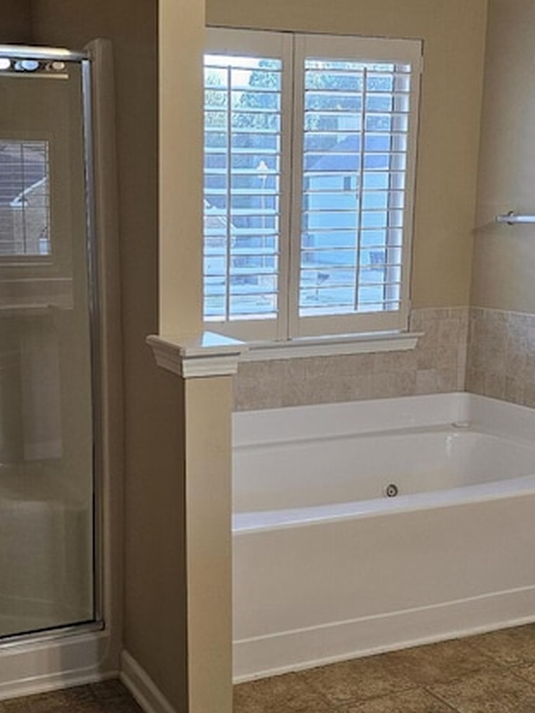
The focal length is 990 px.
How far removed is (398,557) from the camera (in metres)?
3.09

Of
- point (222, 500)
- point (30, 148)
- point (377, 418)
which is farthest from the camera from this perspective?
point (377, 418)

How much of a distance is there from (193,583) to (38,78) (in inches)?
57.9

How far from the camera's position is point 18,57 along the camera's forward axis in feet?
8.88

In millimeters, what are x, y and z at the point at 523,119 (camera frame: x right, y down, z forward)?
(988, -919, 4034)

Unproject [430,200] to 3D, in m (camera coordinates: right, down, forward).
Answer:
(0.66, -0.64, 4.19)

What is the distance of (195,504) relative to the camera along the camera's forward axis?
2.42 m

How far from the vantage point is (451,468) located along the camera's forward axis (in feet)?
13.7

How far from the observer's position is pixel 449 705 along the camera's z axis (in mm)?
2803

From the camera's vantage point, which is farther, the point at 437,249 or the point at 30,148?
the point at 437,249

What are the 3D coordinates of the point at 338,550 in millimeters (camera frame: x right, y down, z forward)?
(208, 582, 2966)

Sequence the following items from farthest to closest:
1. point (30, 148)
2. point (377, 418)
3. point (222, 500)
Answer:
point (377, 418) → point (30, 148) → point (222, 500)

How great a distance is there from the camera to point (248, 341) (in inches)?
153

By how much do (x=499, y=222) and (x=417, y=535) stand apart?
5.22ft

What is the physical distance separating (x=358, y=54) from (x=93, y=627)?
2.38 meters

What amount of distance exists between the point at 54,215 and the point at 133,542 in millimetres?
995

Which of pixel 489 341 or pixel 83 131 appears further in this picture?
pixel 489 341

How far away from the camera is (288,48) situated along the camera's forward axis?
3769 mm

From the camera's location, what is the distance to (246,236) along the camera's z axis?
3783mm

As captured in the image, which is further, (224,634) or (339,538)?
(339,538)

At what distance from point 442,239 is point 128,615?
85.9 inches

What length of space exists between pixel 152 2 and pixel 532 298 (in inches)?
86.8

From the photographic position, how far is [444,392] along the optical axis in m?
4.34
